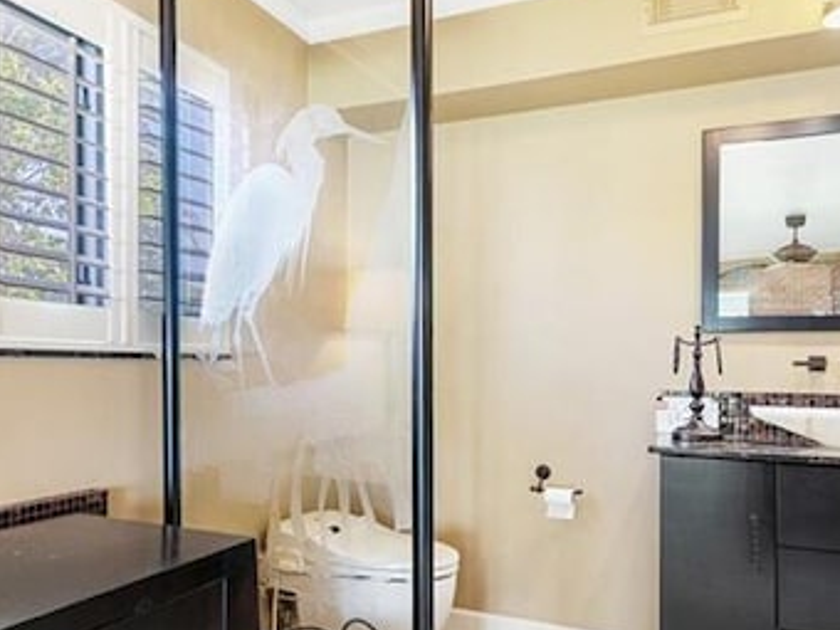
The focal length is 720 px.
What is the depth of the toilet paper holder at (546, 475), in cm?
280.9
